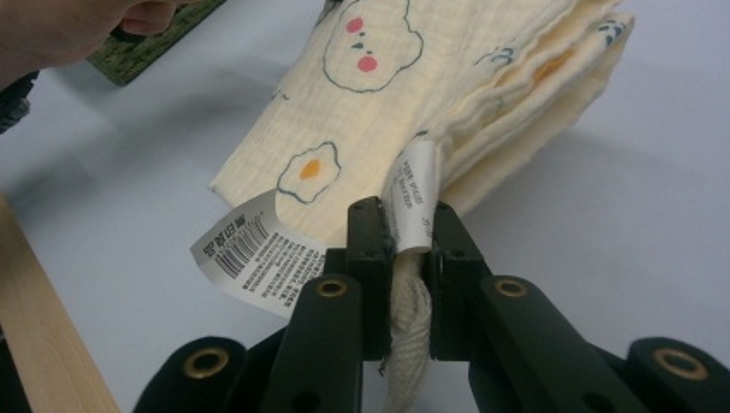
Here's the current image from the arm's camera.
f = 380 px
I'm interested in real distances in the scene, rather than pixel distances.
Going straight from the spot at (x=579, y=154) to the spot at (x=591, y=215) covers 33mm.
The segment joining the spot at (x=129, y=160) and the spot at (x=677, y=214) has a length of 328mm.
The depth of the spot at (x=594, y=312) is 140mm.
From the camera, the spot at (x=627, y=92) is more distant than the spot at (x=438, y=391) by 40mm.
